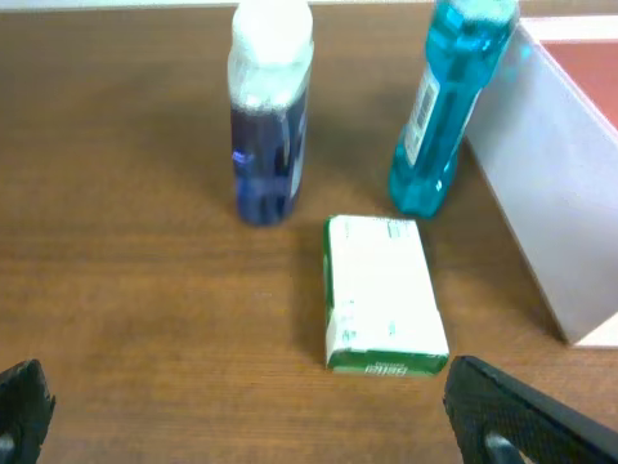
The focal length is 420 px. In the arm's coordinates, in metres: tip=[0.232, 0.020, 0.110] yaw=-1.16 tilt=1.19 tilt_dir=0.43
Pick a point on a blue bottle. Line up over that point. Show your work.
Blue bottle: pixel (473, 23)
Going straight down, the gripper lands: below the picture
Gap right in the picture ≈ 0.107 m
Gap up in the picture ≈ 0.173 m
Picture right, in the arm's axes = (cos(yaw), sin(yaw)) = (cos(-1.16), sin(-1.16)) = (0.399, -0.917)
Picture up, in the arm's axes = (-sin(yaw), cos(yaw)) = (0.917, 0.399)
Move = gap right × picture right + gap up × picture up = 0.107 × (0.399, -0.917) + 0.173 × (0.917, 0.399) = (0.201, -0.029) m
New position = tip + move = (0.232, 0.020) + (0.201, -0.029) = (0.433, -0.009) m
Length of the move = √(0.201² + (-0.029)²) = 0.203 m
Lined up already (within 0.02 m)? 0.203 ≥ 0.02, so no
